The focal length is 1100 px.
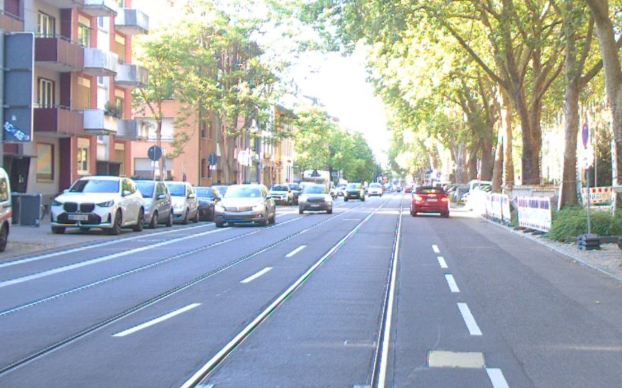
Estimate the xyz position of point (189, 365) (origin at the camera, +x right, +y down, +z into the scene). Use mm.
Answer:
(-992, 1338, 9248)

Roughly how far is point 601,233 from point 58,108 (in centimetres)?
2688

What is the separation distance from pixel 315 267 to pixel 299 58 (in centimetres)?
5973

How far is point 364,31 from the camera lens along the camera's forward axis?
54431mm

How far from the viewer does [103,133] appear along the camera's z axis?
2145 inches

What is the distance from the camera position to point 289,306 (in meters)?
13.6

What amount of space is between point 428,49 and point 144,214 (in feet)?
76.1

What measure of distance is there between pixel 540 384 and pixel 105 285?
9558mm

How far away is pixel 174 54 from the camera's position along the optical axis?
71.7 metres

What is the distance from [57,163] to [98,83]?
6.76 m

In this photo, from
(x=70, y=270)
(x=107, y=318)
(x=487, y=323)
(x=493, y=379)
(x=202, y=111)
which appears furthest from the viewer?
(x=202, y=111)

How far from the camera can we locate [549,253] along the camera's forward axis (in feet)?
80.6

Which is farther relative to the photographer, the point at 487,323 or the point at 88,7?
the point at 88,7

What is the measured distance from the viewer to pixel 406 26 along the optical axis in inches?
1960

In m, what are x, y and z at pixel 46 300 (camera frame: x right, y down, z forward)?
(-3.32, 1.29, 14.44)

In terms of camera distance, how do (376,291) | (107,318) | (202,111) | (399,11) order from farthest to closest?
1. (202,111)
2. (399,11)
3. (376,291)
4. (107,318)

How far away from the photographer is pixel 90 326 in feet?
38.9

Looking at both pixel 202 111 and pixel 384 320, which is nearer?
pixel 384 320

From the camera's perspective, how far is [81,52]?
50.8 metres

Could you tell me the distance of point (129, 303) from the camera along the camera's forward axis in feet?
45.8

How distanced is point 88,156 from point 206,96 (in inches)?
817

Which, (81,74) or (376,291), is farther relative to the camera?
(81,74)

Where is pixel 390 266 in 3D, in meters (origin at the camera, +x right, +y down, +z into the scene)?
(1.43, 1.26, 20.01)
